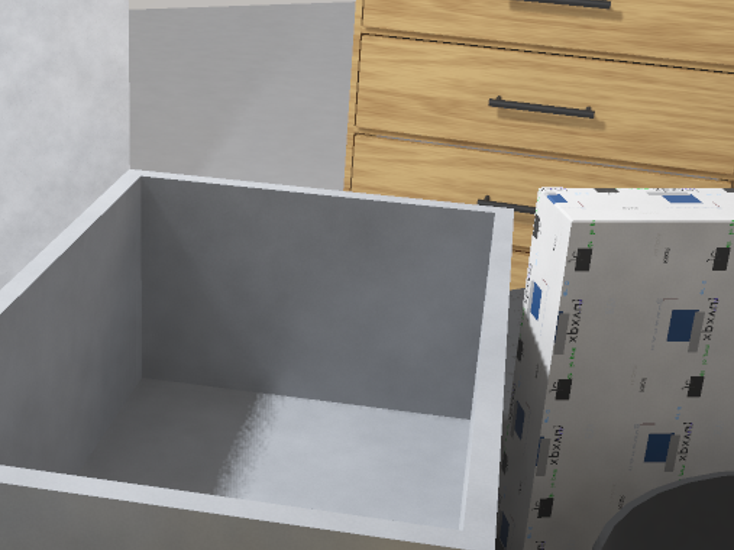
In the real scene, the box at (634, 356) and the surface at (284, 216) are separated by 21 centimeters, point to point.
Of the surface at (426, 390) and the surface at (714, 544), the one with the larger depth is the surface at (426, 390).
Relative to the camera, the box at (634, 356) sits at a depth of 49 centimeters.
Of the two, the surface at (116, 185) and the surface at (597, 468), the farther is the surface at (116, 185).
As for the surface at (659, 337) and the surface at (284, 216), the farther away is the surface at (284, 216).
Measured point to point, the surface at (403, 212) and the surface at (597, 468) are 17 centimeters apart.
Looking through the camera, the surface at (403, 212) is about 61 centimeters away.
